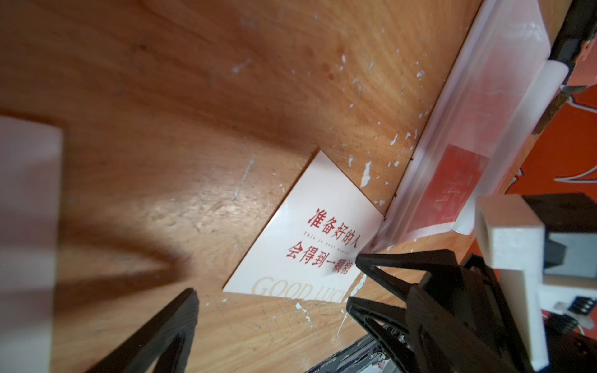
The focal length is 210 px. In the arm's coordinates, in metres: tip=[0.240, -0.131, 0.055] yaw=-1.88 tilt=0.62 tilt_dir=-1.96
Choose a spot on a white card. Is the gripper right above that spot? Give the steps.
White card: pixel (297, 263)
Going straight down, the gripper lands at: (264, 246)
Offset right in the image ~ 0.023 m
Offset up in the image ~ -0.029 m
Image right, in the arm's axes = (cos(yaw), sin(yaw)) = (cos(-1.88), sin(-1.88)) = (-0.304, -0.953)
Image up, in the arm's axes = (-sin(yaw), cos(yaw)) = (0.953, -0.304)
Move = offset right * image right + offset up * image up = 0.023 * (-0.304, -0.953) + (-0.029) * (0.953, -0.304) = (-0.035, -0.013) m
Target = tip + move = (0.240, -0.131) + (-0.035, -0.013) = (0.205, -0.144) m
Distance to move = sqrt((-0.035)**2 + (-0.013)**2) = 0.037 m
Lined up (within 0.02 m)? 0.037 >= 0.02, so no
